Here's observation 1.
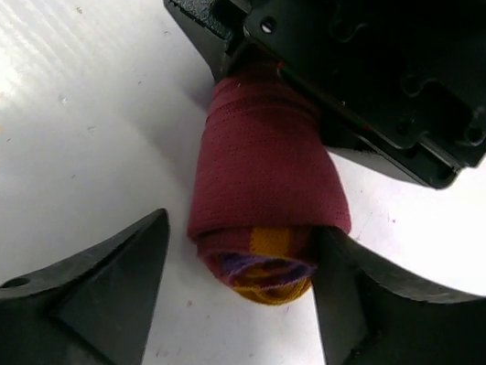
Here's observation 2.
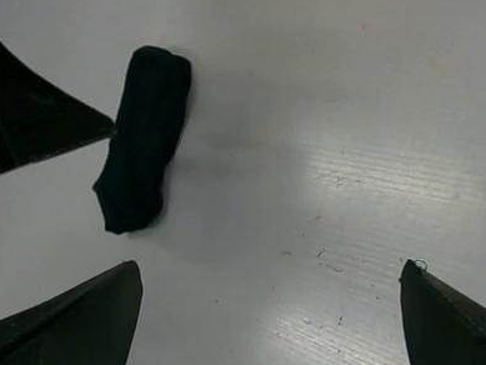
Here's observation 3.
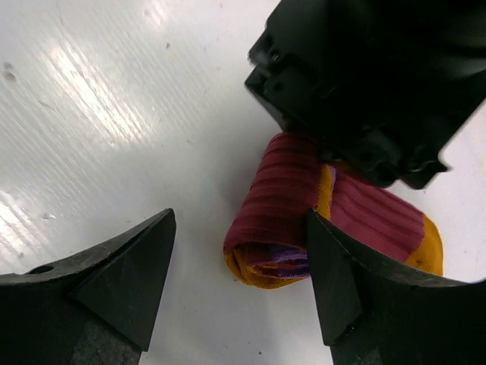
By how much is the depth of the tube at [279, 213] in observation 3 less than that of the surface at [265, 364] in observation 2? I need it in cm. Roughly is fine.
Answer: 23cm
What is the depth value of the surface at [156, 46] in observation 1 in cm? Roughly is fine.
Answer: About 16cm
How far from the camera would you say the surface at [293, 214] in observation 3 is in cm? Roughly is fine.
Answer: About 15cm
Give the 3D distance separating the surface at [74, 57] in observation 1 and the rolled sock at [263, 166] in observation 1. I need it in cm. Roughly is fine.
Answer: About 8cm
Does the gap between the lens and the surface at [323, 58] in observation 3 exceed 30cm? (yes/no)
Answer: No
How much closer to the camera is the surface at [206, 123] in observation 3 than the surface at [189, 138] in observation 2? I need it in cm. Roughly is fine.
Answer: 28cm
